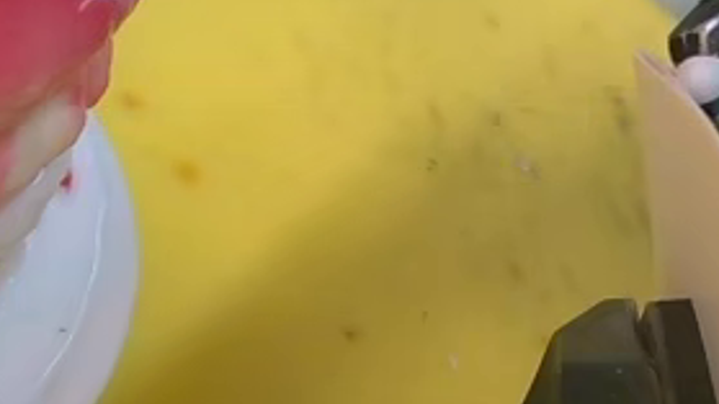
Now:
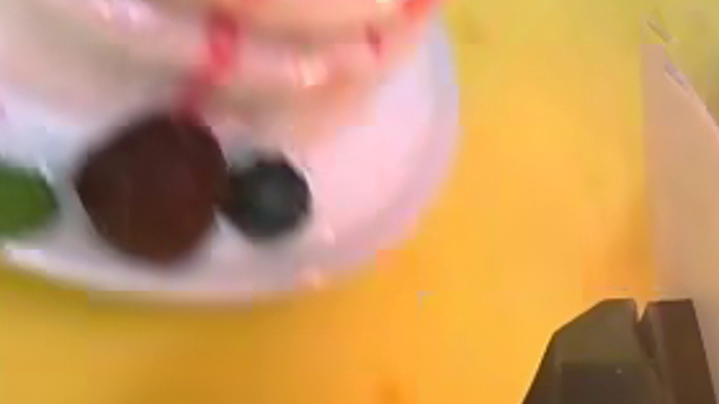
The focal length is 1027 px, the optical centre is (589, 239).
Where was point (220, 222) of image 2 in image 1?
out of view
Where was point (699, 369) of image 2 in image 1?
on the gripper
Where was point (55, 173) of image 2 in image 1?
out of view
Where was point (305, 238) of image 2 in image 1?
out of view
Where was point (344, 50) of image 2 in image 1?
out of view
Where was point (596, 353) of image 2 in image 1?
on the gripper
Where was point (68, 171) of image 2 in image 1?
out of view
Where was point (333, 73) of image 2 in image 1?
out of view
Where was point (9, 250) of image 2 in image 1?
out of view
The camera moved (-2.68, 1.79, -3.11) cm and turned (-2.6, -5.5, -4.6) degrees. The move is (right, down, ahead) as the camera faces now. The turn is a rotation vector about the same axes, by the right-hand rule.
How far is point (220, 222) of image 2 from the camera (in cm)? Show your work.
In image 1: out of view, so can't triangulate
Depth by eye ≈ 13.3 cm
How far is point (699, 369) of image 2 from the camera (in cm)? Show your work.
In image 1: it moves with the camera, so can't triangulate
Depth by eye ≈ 7.3 cm
